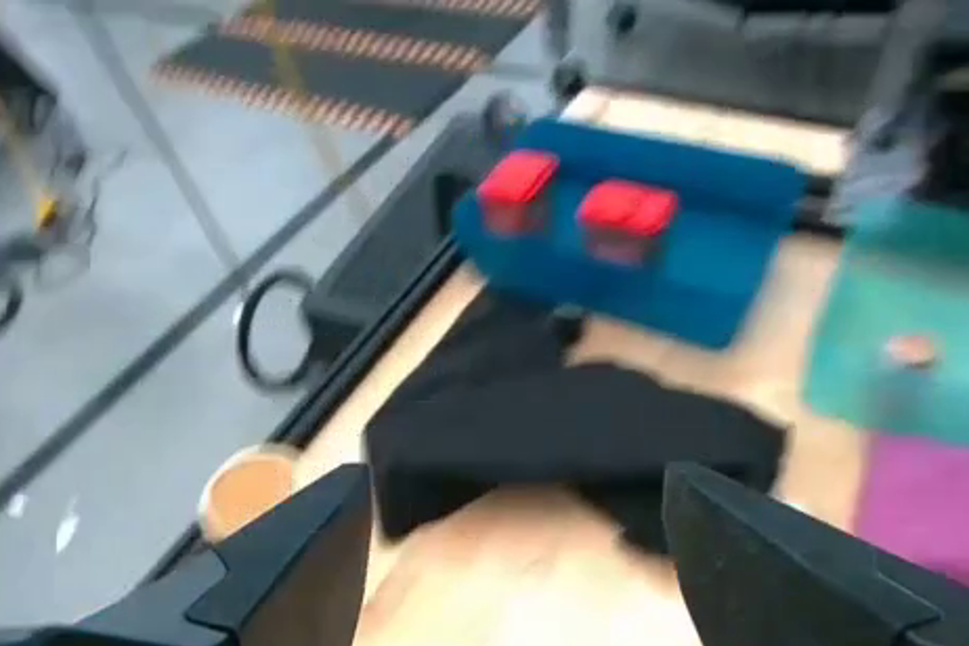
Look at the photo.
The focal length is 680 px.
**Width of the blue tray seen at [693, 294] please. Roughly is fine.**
I'd estimate 26 cm.

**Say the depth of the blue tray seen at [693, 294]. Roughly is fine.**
50 cm, roughly.

